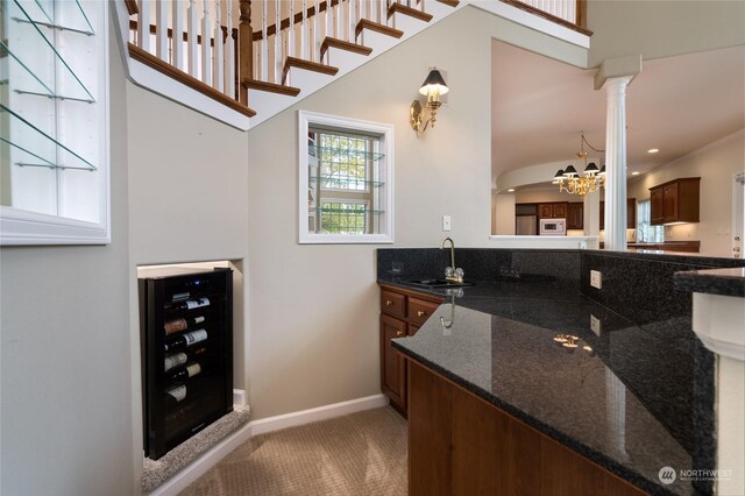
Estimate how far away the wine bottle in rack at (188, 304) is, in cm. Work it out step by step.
Endpoints: (171, 307), (210, 301)
Physical size ≈ 21.2 cm
Size in the image = √((210 − 171)² + (307 − 301)²) = 39 px
Focal length ≈ 340 px
Depth = focal length × physical size / size in the image = 340 × 21.2 / 39 = 184.8 cm
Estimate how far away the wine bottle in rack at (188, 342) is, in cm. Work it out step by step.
Endpoints: (164, 348), (207, 332)
Physical size ≈ 24.4 cm
Size in the image = √((207 − 164)² + (348 − 332)²) = 46 px
Depth = focal length × physical size / size in the image = 340 × 24.4 / 46 = 180.3 cm
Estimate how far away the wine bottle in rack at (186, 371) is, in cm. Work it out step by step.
Endpoints: (172, 377), (201, 366)
Physical size ≈ 16.4 cm
Size in the image = √((201 − 172)² + (377 − 366)²) = 31 px
Depth = focal length × physical size / size in the image = 340 × 16.4 / 31 = 179.9 cm
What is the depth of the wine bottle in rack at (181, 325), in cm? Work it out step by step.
Endpoints: (164, 329), (205, 317)
Physical size ≈ 22.6 cm
Size in the image = √((205 − 164)² + (329 − 317)²) = 43 px
Depth = focal length × physical size / size in the image = 340 × 22.6 / 43 = 178.7 cm
